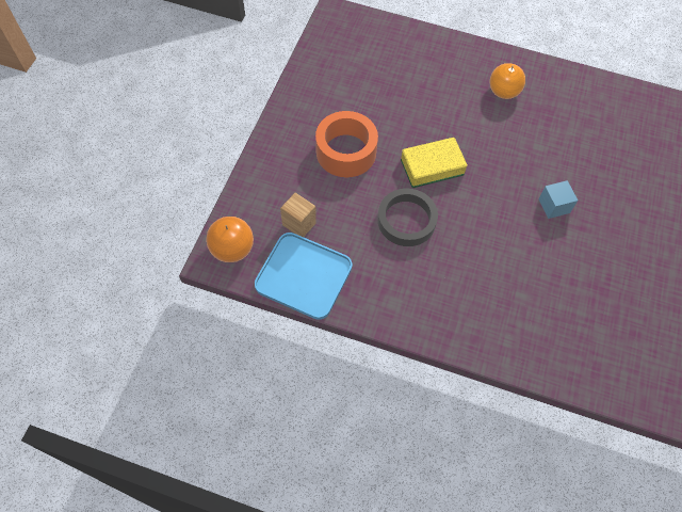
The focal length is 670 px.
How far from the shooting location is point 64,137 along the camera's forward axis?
6.470 feet

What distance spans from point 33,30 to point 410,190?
1.62 metres

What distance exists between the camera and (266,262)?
108.9 centimetres

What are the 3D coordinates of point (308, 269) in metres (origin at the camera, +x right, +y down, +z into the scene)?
(-0.053, 0.022, 1.092)

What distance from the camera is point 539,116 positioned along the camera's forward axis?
4.084ft

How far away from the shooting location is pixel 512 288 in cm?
108.5

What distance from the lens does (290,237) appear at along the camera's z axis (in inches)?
44.01

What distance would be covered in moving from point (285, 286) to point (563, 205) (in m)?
0.48

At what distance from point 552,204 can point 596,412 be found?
13.48 inches

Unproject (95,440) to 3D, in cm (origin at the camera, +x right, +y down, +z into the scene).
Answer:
(-57.4, 43.0, 158.2)

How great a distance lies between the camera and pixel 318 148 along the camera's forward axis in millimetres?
1157

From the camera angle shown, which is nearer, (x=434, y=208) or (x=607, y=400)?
(x=607, y=400)

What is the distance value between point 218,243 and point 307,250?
0.15 meters

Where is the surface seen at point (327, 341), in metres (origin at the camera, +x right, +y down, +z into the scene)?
(-0.034, 0.217, 1.700)

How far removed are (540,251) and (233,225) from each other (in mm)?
506

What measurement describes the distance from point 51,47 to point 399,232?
1.56 metres

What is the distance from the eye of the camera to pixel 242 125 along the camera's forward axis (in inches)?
78.83

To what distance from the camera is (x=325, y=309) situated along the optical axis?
3.478ft

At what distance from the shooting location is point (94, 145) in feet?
6.43
